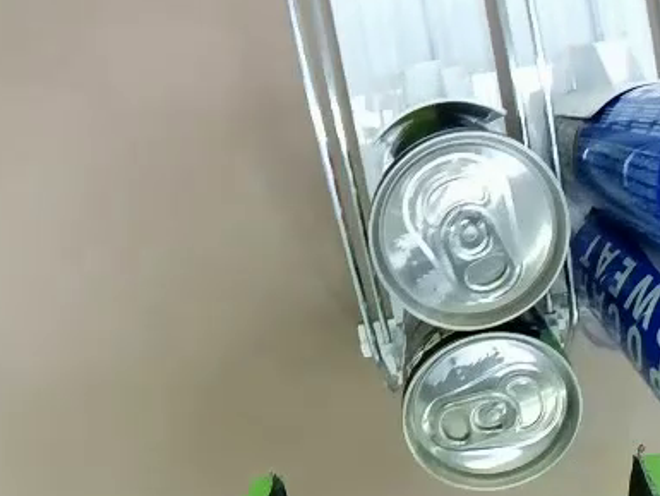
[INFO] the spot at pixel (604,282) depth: 0.21 m
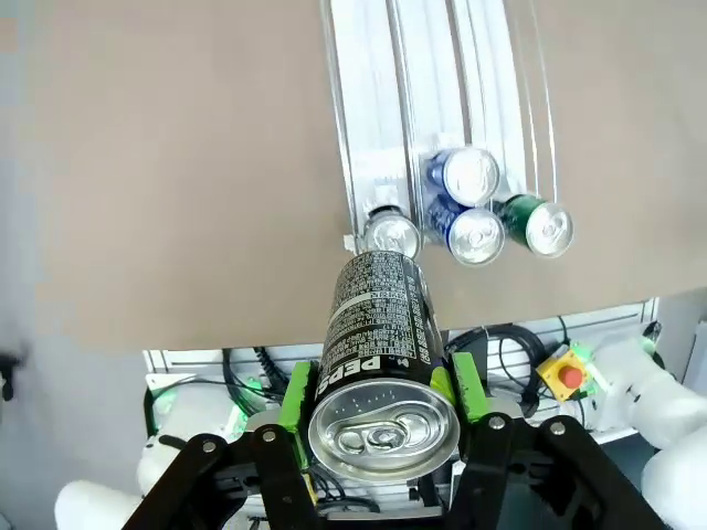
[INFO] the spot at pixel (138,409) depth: 1.63 m
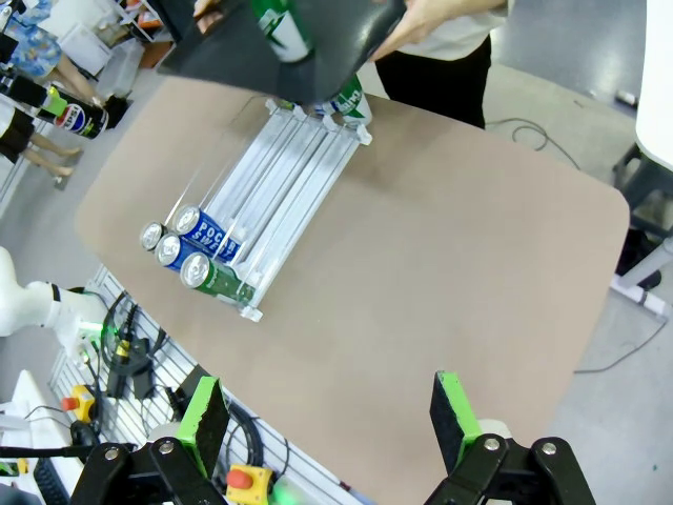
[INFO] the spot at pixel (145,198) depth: 0.82 m
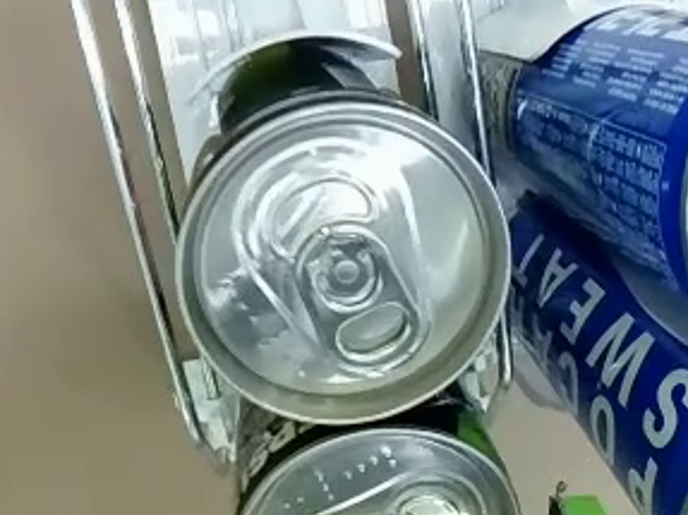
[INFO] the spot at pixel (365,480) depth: 0.15 m
